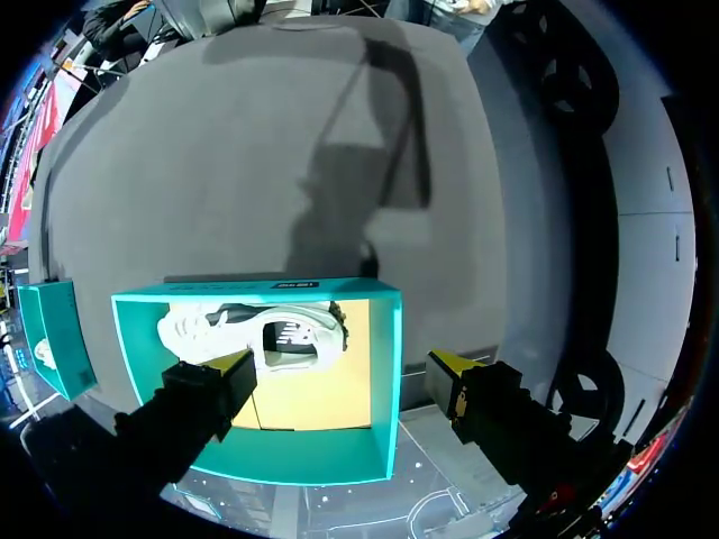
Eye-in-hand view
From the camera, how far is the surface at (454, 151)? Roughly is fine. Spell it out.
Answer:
thirty-seven centimetres
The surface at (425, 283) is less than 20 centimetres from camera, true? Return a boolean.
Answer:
false
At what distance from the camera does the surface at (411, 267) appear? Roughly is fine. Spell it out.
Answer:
thirty-seven centimetres
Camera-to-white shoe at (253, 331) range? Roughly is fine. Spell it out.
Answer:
twenty-five centimetres
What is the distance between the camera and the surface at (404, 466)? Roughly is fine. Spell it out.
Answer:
forty centimetres
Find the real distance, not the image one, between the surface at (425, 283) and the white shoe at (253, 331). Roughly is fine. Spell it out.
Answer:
twenty-seven centimetres
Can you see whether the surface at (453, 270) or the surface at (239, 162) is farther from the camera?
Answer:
the surface at (453, 270)
